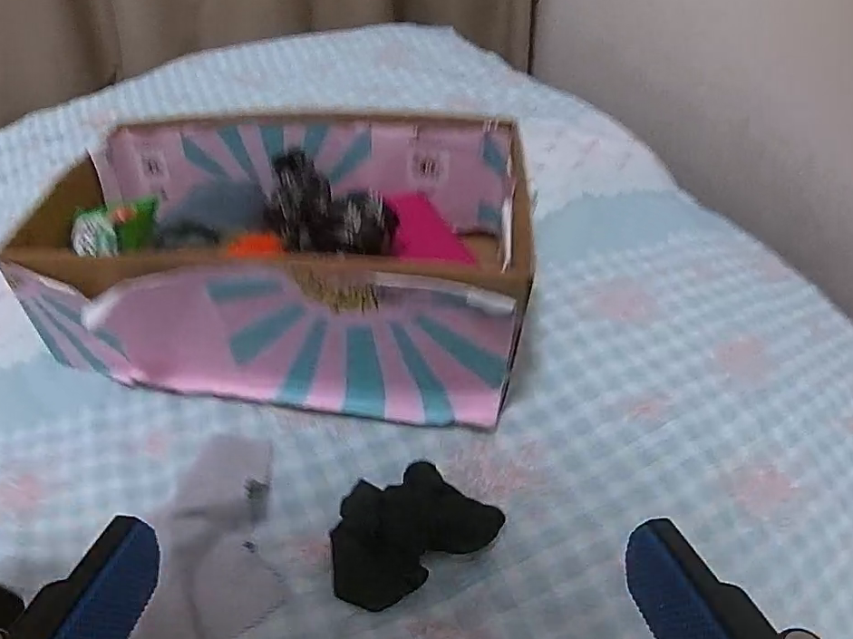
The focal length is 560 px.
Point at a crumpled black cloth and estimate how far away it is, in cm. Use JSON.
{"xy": [406, 546], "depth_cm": 22.6}
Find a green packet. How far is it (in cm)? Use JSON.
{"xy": [111, 224], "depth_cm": 32.0}
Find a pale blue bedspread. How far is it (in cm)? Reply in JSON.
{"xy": [705, 401], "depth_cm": 29.8}
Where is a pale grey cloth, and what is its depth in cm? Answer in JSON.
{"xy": [216, 564], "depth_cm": 24.5}
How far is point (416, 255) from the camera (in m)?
0.308
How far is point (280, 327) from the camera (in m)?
0.274
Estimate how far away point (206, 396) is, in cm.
32.4
